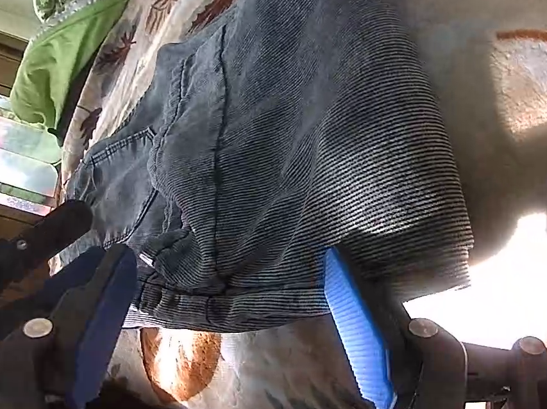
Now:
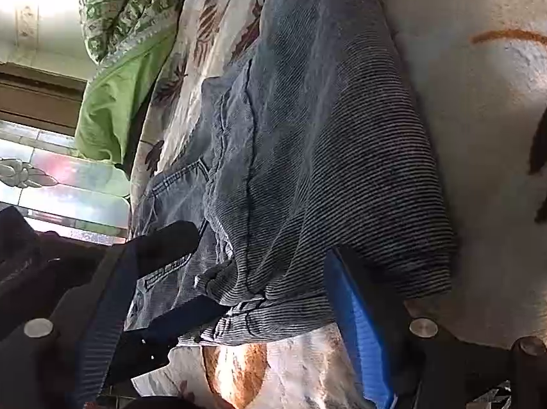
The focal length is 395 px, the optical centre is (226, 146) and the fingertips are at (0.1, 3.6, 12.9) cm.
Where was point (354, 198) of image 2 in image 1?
[375, 184]
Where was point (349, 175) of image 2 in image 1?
[367, 157]
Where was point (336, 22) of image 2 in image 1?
out of view
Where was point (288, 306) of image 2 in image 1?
[268, 298]
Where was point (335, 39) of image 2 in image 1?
[350, 11]
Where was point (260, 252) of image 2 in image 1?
[232, 233]
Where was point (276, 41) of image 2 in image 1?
[264, 7]
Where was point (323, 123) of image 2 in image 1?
[329, 98]
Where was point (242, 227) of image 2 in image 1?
[207, 203]
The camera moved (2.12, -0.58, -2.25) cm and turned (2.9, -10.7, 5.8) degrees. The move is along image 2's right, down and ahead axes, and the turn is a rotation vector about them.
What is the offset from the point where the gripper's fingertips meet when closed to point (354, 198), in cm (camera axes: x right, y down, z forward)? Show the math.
Match in image 1: (375, 184)
Lens distortion: small
Corrected for the turn = (375, 184) rotated by (-2.9, 10.7, -5.8) degrees = (472, 188)
Shift in x = 472 - 354 = 118 px
Pixels from centre = 472 - 226 = 246 px
Depth = (focal length * move right - pixels from centre * move ahead) / shift = (395 * 2.12 - 246 * (-2.25)) / 118 = (837.4 - (-553.5)) / 118 = 1390.9 / 118 = 11.8 cm
Right of the camera: about 4.0 cm
Down from the camera: about 1.6 cm
From the fingertips = (right, down, depth) - fingertips = (4.0, 1.6, 11.8) - (0.1, 3.6, 12.9) = (3.9, -2.0, -1.1) cm
Would the fingertips close on that exact spot? no
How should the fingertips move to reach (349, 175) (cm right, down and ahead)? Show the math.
Match in image 1: (367, 157)
Lens distortion: small
Corrected for the turn = (367, 157) rotated by (-2.9, 10.7, -5.8) degrees = (459, 159)
Shift in x = 459 - 349 = 110 px
Pixels from centre = 459 - 226 = 233 px
Depth = (focal length * move right - pixels from centre * move ahead) / shift = (395 * 2.12 - 233 * (-2.25)) / 110 = (837.4 - (-524.25)) / 110 = 1361.65 / 110 = 12.4 cm
Right of the camera = (x - centre x) * depth / focal length = (349 - 226) * 12.4 / 395 = 3.9 cm
Down from the camera = (y - centre y) * depth / focal length = (175 - 146) * 12.4 / 395 = 0.9 cm
From the fingertips = (right, down, depth) - fingertips = (3.9, 0.9, 12.4) - (0.1, 3.6, 12.9) = (3.8, -2.7, -0.5) cm
Would the fingertips close on that exact spot? no
